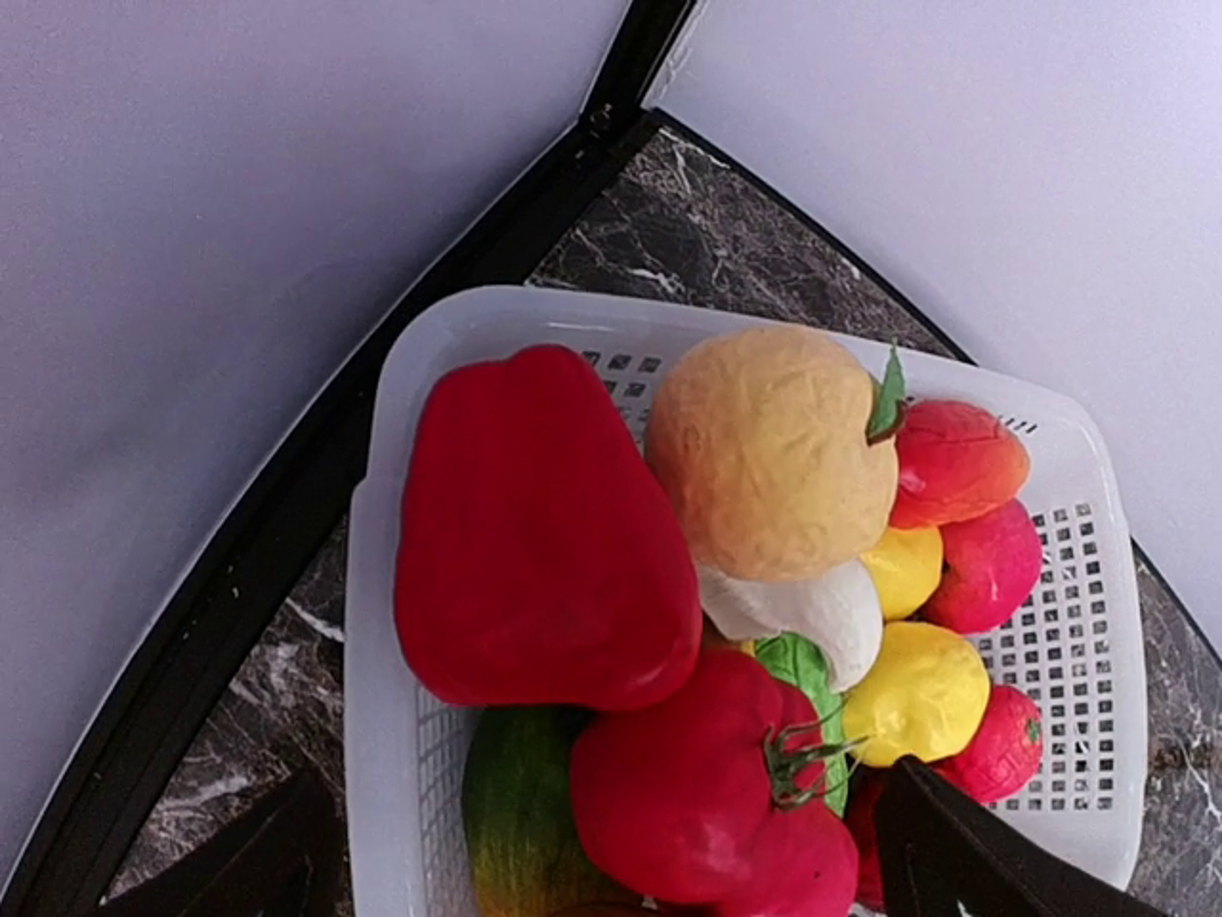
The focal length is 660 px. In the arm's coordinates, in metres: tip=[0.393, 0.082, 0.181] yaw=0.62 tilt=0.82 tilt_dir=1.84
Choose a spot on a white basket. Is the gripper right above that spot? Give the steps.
White basket: pixel (1072, 648)
Where the gripper would land: (478, 740)
Error right in the picture ≈ 0.294 m
Error up in the picture ≈ 0.015 m
Picture right, in the arm's axes = (cos(yaw), sin(yaw)) = (cos(0.62), sin(0.62)) = (0.814, 0.581)
Picture up, in the arm's axes = (-sin(yaw), cos(yaw)) = (-0.581, 0.814)
Move = error right × picture right + error up × picture up = 0.294 × (0.814, 0.581) + 0.015 × (-0.581, 0.814) = (0.231, 0.183) m
Target = tip + move = (0.393, 0.082) + (0.231, 0.183) = (0.624, 0.265) m
Length of the move = √(0.231² + 0.183²) = 0.295 m
Lined up (within 0.02 m)? 0.295 ≥ 0.02, so no
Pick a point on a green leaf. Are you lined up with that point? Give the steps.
Green leaf: pixel (884, 425)
Where the gripper would land: (478, 740)
Error right in the picture ≈ 0.086 m
Error up in the picture ≈ 0.082 m
Picture right, in the arm's axes = (cos(yaw), sin(yaw)) = (cos(0.62), sin(0.62)) = (0.814, 0.581)
Picture up, in the arm's axes = (-sin(yaw), cos(yaw)) = (-0.581, 0.814)
Move = error right × picture right + error up × picture up = 0.086 × (0.814, 0.581) + 0.082 × (-0.581, 0.814) = (0.022, 0.117) m
Target = tip + move = (0.393, 0.082) + (0.022, 0.117) = (0.415, 0.199) m
Length of the move = √(0.022² + 0.117²) = 0.119 m
Lined up (within 0.02 m)? 0.119 ≥ 0.02, so no
